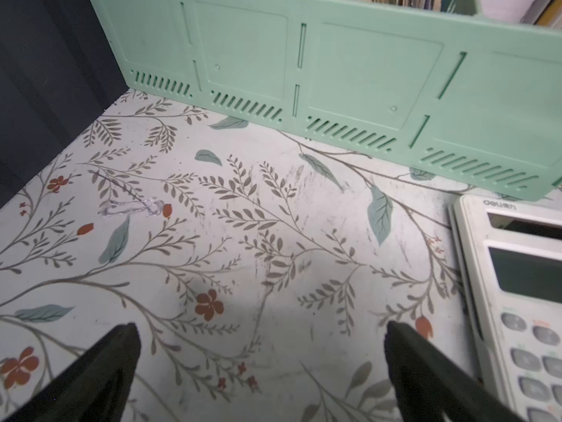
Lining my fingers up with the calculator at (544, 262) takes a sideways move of 6 inches to the right.
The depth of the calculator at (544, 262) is 5 inches.
